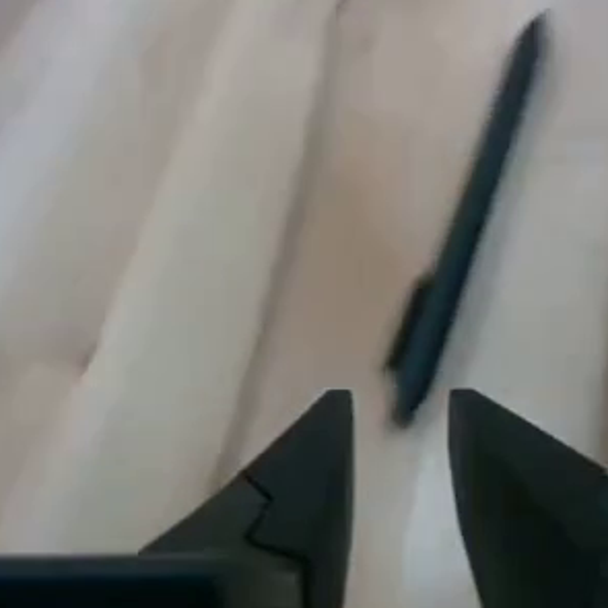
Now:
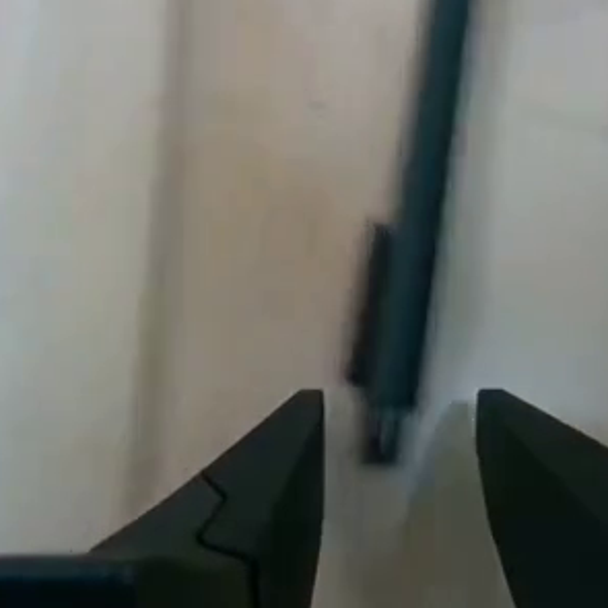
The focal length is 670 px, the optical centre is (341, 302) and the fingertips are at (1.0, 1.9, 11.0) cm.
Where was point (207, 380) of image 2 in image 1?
[295, 365]
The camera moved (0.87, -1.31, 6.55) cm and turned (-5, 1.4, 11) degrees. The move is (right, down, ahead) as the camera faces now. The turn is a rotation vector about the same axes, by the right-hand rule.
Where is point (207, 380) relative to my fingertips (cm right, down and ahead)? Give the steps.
Same point in image 1: (295, 365)
Lens distortion: small
Without the rotation = (295, 365) rotated by (5, -1.4, -11) degrees = (286, 316)
Disparity in x = 286 − 207 = 79 px
Pixels from centre = 286 − 341 = -55 px
Depth = (focal length × move right − pixels from centre × move ahead) / disparity = (670 × 0.87 − (-55) × 6.55) / 79 = (582.9 − (-360.25)) / 79 = 943.15 / 79 = 11.9 cm
Right of the camera = (x − centre x) × depth / focal length = (207 − 341) × 11.9 / 670 = -2.4 cm
Down from the camera = (y − centre y) × depth / focal length = (380 − 302) × 11.9 / 670 = 1.4 cm
From the fingertips = (right, down, depth) − fingertips = (-2.4, 1.4, 11.9) − (1.0, 1.9, 11.0) = (-3.4, -0.5, 0.9) cm
Between the fingers? maybe
